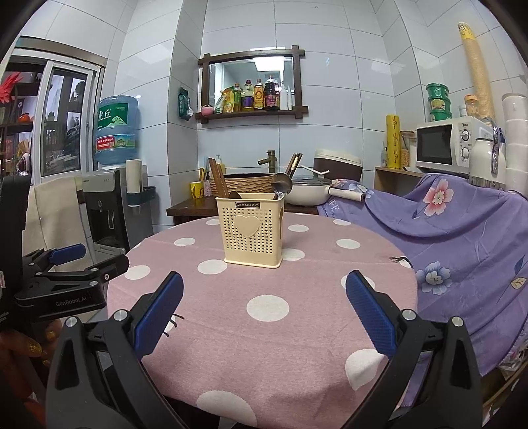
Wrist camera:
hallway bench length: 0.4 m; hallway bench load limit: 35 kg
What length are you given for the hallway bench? The hallway bench is given as 0.4 m long.
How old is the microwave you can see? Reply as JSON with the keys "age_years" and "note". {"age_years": null, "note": "I can't tell the microwave's age from a photo."}
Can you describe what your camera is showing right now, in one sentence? I see a kitchen or dining area with a long table under a pink cloth with white dots, a cream basket of utensils on it, a microwave to the right and a framed shelf of bottles on the tiled wall.
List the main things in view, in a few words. Table, dotted cloth, basket, utensils, microwave, bottles, water jug, purple floral cloth.
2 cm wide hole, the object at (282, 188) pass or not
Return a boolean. False
